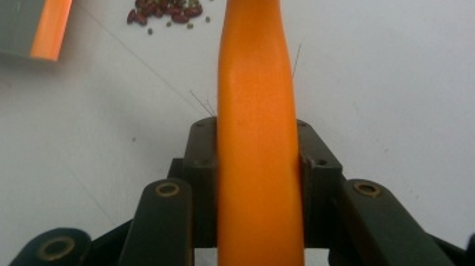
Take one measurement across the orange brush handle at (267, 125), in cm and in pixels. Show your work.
True span ≈ 2.2 cm
Endpoints: (218, 125), (296, 125)
Span in the image = 296 - 218 = 78 px
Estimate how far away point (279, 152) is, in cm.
8.2
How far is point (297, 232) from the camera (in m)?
0.075
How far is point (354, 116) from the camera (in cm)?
22.2
